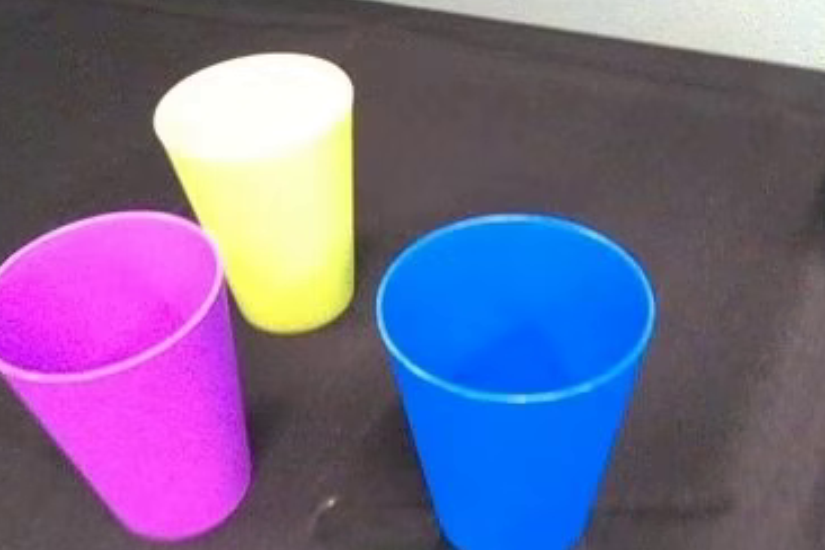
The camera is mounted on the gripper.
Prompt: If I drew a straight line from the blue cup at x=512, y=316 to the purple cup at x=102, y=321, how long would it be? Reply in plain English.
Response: I get 120 mm.

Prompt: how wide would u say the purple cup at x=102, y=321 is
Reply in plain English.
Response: About 56 mm.

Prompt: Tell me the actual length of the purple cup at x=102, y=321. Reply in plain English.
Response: Estimated 91 mm.

